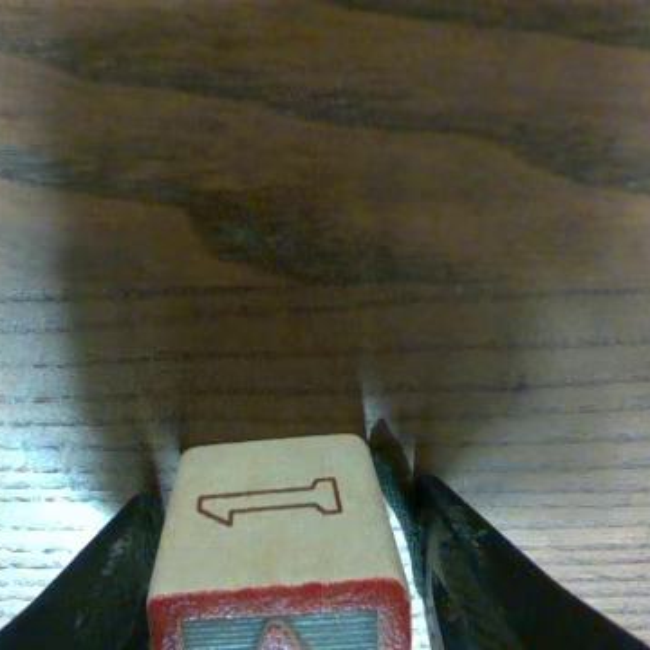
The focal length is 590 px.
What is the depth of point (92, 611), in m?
0.063
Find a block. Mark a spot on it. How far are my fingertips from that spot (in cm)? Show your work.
Where the fingertips would meet: at (269, 537), depth ≈ 9.5 cm
Block: at (278, 576), depth ≈ 6.6 cm
Ahead = object depth - fingertip depth = 6.6 - 9.5 = -2.9 cm
Right of the fingertips ≈ 0.1 cm
Down from the fingertips ≈ -0.6 cm
Distance = √(ahead² + right² + down²) = √((-2.9)² + 0.1² + (-0.6)²) = 3.0 cm
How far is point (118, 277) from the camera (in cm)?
8.3
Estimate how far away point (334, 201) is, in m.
0.079
